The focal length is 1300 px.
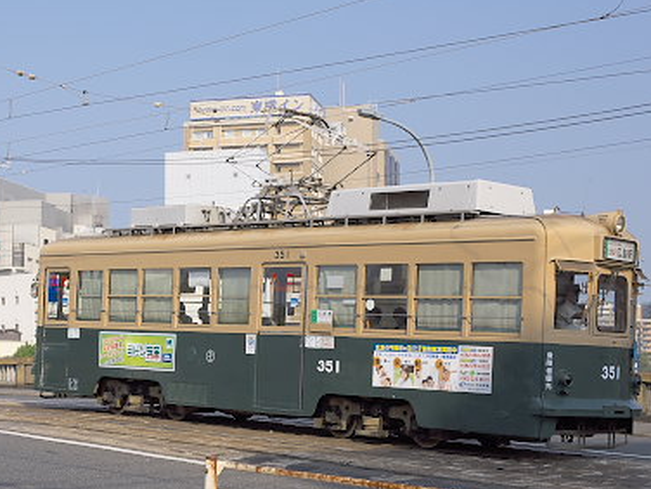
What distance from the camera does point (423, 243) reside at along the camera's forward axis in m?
19.2

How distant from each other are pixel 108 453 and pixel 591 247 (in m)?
7.40

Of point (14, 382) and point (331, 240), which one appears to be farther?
point (14, 382)

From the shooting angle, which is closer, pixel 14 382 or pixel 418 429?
pixel 418 429

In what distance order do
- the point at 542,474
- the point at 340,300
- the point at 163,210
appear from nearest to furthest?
the point at 542,474 → the point at 340,300 → the point at 163,210

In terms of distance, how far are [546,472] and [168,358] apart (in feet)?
26.3

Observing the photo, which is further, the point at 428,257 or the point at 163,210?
the point at 163,210

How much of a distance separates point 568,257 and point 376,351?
3.21 metres

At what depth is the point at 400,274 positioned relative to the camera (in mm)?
19454

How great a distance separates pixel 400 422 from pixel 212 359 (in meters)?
3.73

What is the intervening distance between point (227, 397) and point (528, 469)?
6.14 meters

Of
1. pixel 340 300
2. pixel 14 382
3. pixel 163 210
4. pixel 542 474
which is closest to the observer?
pixel 542 474

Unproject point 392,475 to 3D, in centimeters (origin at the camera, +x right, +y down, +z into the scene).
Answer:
(80, 278, 1561)

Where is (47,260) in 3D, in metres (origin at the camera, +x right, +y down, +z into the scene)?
(-5.41, 0.31, 25.04)

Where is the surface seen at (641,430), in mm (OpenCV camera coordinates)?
(6080, 3597, 25365)

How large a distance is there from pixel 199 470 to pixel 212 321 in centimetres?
621

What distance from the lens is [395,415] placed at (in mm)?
19742

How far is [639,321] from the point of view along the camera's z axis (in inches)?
780

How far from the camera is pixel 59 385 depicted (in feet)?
81.3

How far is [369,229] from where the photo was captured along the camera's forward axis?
20026mm

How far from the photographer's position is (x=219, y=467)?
9325mm

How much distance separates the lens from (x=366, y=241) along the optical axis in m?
19.9

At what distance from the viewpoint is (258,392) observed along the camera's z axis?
21.3 meters
